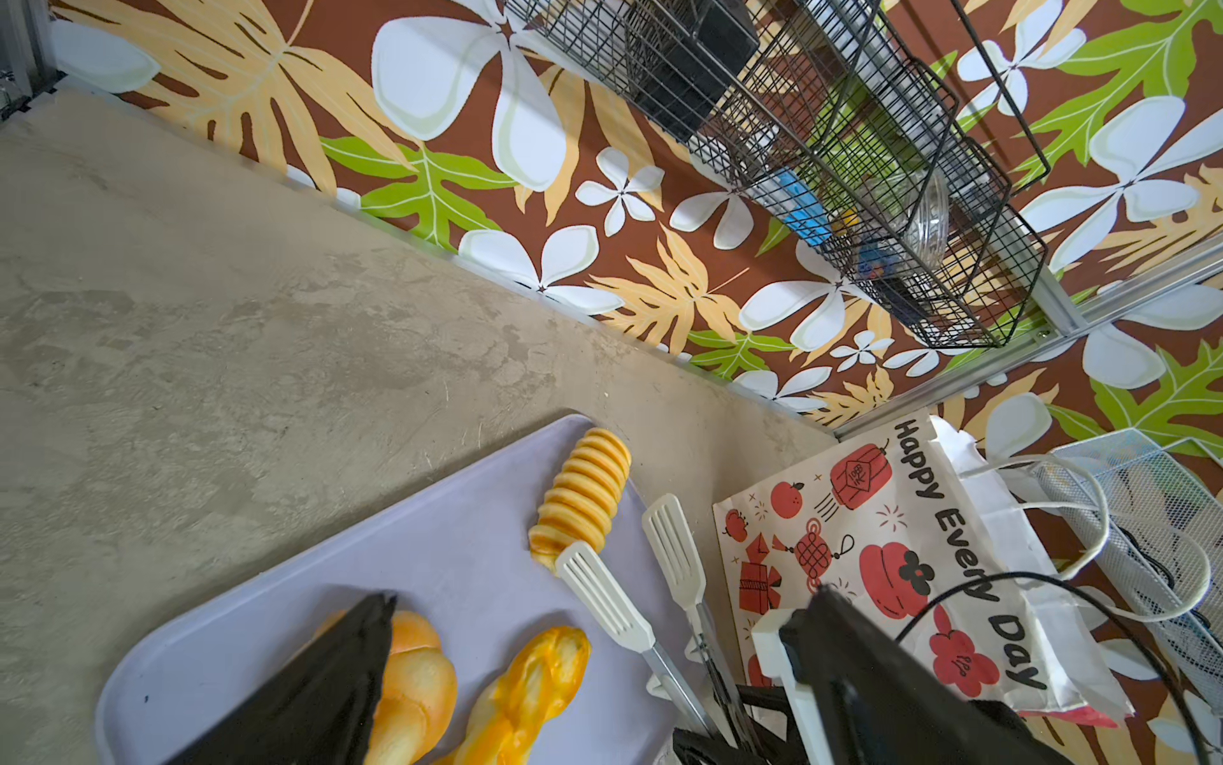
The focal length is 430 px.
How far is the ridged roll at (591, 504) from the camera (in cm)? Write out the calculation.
Physical span ≈ 6.6 cm
Opposite edges: (550, 488), (615, 514)
Apparent span = √((615 - 550)² + (514 - 488)²) = 70 px
Depth = focal length · physical span / apparent span = 430 · 6.6 / 70 = 40.5 cm
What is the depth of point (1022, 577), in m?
0.301
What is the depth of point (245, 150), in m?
0.421
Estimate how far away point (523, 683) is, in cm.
29.5
